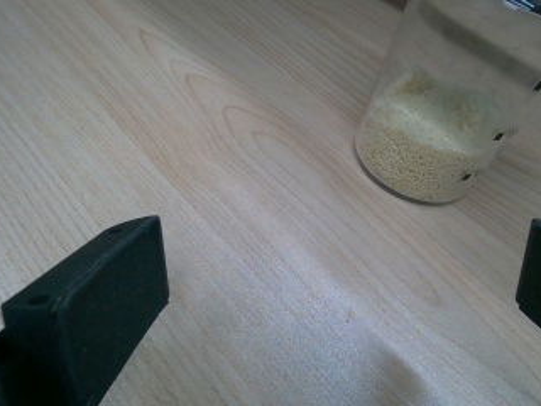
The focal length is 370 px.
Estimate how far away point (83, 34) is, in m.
0.186
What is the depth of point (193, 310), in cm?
11.0
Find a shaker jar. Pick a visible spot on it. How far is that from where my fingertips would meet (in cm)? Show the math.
Where the fingertips would meet: at (337, 224), depth ≈ 11.2 cm
Shaker jar: at (479, 54), depth ≈ 11.5 cm
Forward = object depth − fingertip depth = 11.5 − 11.2 = 0.3 cm
Right of the fingertips ≈ 4.5 cm
Down from the fingertips ≈ -5.3 cm
Total distance = √(forward² + right² + down²) = √(0.3² + 4.5² + (-5.3)²) = 7.0 cm
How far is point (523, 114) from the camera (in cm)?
12.9
